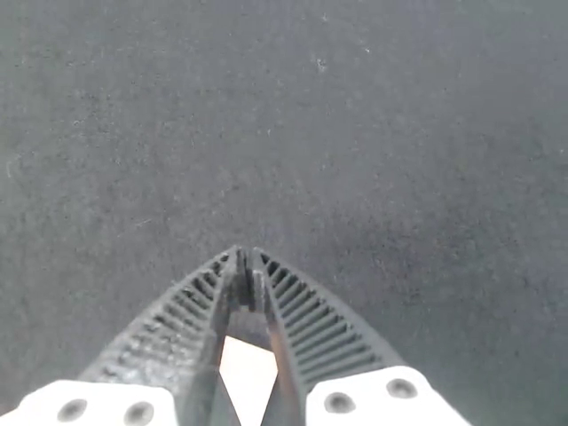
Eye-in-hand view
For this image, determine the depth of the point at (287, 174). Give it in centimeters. Around 19.2 centimeters.
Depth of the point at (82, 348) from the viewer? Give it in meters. 0.168 meters or so.
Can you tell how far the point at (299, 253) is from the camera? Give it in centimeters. Somewhere near 18.0 centimeters.
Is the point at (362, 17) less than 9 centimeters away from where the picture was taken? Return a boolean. false
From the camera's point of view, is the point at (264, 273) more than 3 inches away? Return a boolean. true
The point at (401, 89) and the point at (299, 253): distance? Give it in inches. Approximately 3.9 inches.
